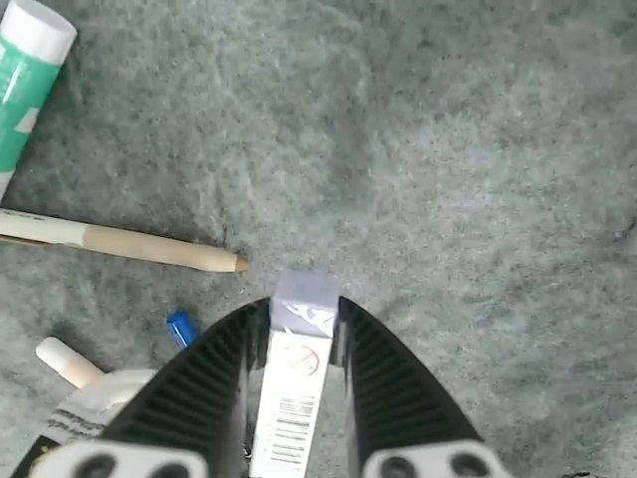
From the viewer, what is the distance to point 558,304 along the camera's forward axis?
0.202m

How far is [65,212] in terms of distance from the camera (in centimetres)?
18.9

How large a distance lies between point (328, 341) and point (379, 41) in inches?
4.26

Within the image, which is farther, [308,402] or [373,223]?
[373,223]

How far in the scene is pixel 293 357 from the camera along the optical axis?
0.121 metres

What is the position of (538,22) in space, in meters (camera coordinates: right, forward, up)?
(0.076, 0.162, 0.078)

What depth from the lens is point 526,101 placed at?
0.170m

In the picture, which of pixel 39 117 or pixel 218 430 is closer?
pixel 218 430

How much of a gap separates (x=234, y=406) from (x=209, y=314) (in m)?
0.123

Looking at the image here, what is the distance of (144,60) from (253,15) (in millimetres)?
43

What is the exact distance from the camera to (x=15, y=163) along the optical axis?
172mm

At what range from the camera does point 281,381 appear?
0.123 meters

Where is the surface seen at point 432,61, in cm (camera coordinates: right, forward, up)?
(3.8, 16.4, 6.5)

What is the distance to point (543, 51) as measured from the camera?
0.164 meters

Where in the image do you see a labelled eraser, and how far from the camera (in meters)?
(290, 399), 0.125 meters

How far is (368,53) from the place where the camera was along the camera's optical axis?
16.3 centimetres

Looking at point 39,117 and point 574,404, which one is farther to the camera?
point 574,404
